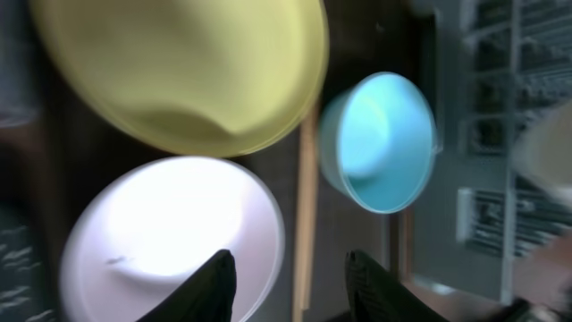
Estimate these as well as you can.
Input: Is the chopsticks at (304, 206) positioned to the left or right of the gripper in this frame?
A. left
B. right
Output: B. right
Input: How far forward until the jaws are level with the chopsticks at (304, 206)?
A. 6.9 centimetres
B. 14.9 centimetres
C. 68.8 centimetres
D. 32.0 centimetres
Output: B. 14.9 centimetres
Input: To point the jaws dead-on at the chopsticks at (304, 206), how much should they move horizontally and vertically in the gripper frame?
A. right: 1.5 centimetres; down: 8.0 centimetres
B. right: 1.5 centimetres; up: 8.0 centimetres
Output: A. right: 1.5 centimetres; down: 8.0 centimetres
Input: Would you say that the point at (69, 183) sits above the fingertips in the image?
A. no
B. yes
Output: B. yes
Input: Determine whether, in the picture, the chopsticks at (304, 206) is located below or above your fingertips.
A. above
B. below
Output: A. above
